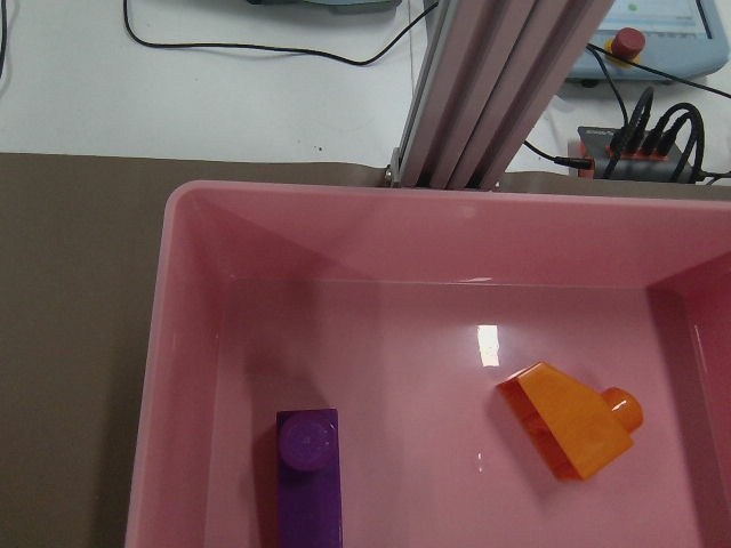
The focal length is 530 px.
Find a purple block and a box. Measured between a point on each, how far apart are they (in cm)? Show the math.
Purple block: pixel (308, 461), depth ≈ 24.3 cm
Box: pixel (382, 305), depth ≈ 33.1 cm
Gap across the image ≈ 7.6 cm
Depth gap = 33.1 − 24.3 = 8.8 cm
Total distance = √(gap across the image² + depth gap²) = √(7.6² + 8.8²) = 11.6 cm
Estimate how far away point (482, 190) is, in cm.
33.9
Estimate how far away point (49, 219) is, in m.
0.332
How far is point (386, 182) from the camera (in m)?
0.356
